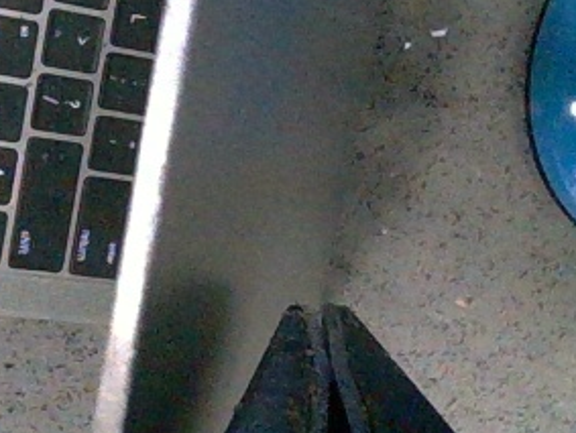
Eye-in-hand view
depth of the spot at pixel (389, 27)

approx. 27.3 cm

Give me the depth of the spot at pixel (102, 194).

approx. 24.4 cm

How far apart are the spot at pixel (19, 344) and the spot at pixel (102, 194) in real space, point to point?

approx. 5.6 cm

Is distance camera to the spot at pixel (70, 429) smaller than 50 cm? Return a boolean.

true

